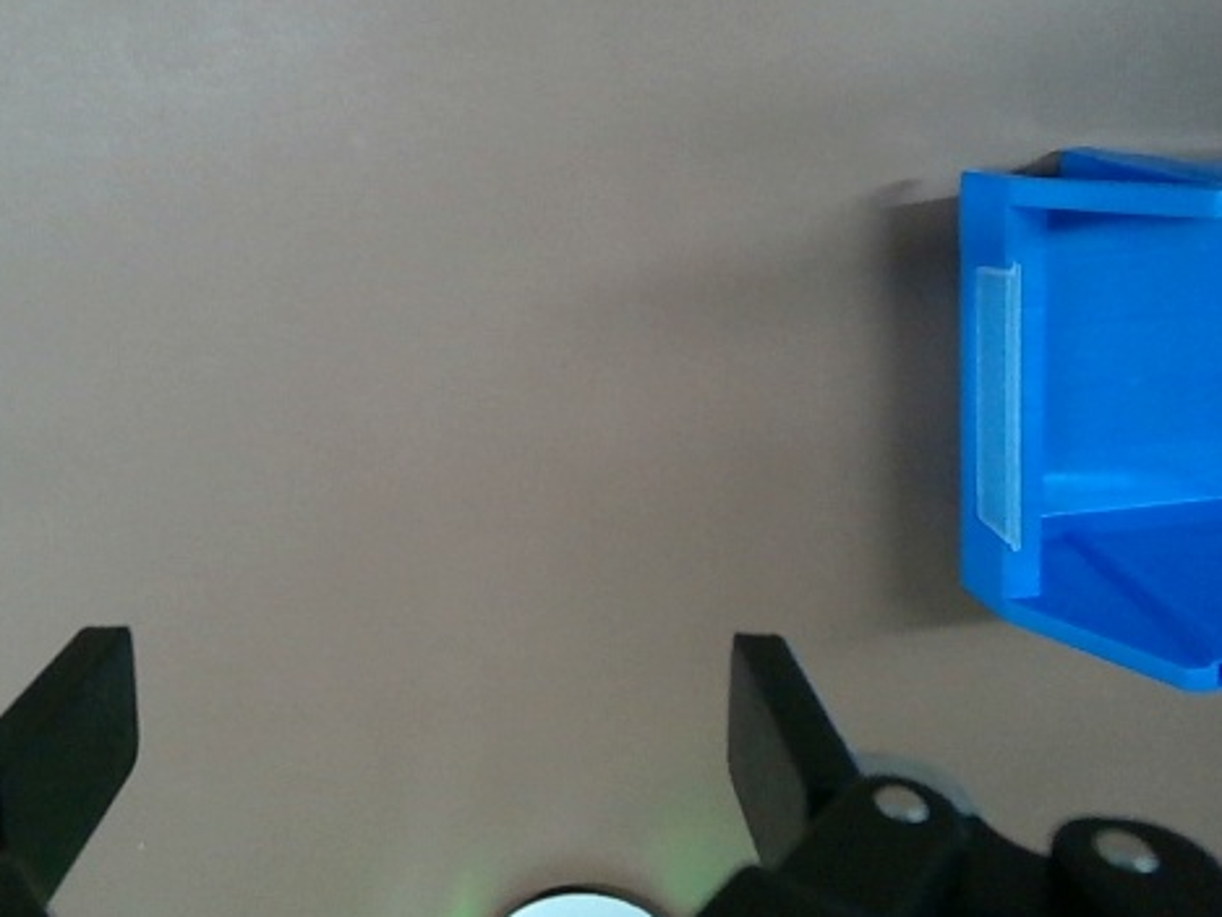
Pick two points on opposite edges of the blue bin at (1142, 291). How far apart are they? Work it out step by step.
Actual span ≈ 25.2 cm
Edges: (1139, 158), (1139, 670)
Apparent span = 670 - 158 = 512 px
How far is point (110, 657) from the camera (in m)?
0.146
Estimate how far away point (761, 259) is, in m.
0.579
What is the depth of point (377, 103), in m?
0.569
